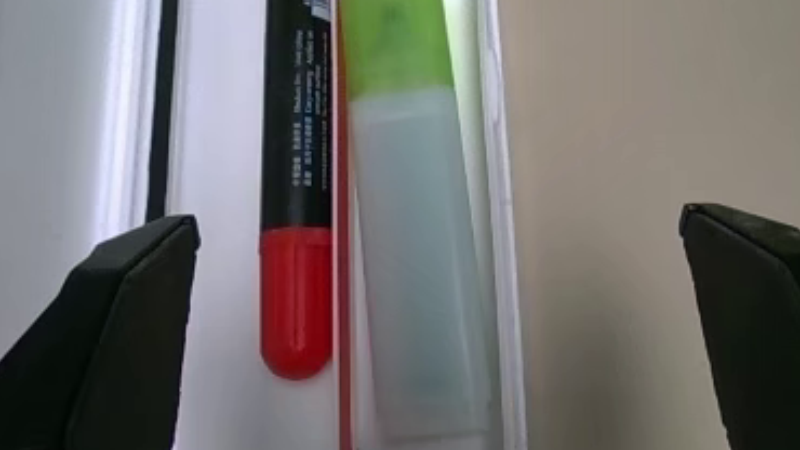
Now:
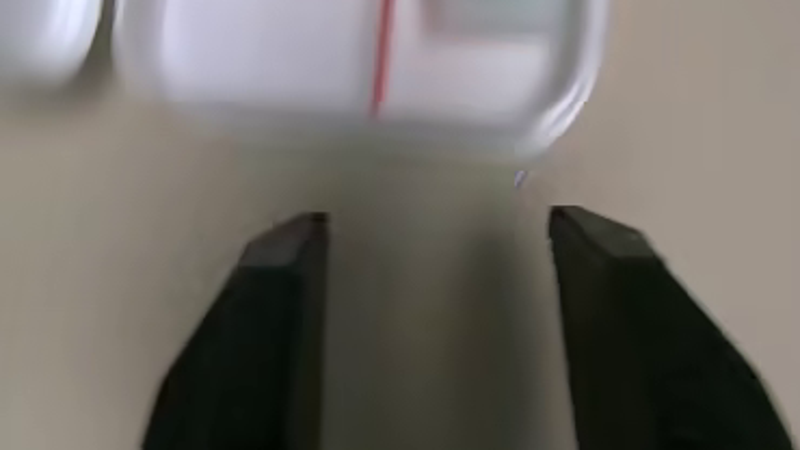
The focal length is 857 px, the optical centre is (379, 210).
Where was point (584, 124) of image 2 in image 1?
out of view
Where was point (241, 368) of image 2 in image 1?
on the gripper
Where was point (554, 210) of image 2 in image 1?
out of view
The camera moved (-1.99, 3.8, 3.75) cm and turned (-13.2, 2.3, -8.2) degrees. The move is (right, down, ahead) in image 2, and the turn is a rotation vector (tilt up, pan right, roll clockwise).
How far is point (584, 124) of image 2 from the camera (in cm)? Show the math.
In image 1: out of view, so can't triangulate
Depth ≈ 15.2 cm
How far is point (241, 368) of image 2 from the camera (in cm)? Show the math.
In image 1: it moves with the camera, so can't triangulate
Depth ≈ 8.6 cm
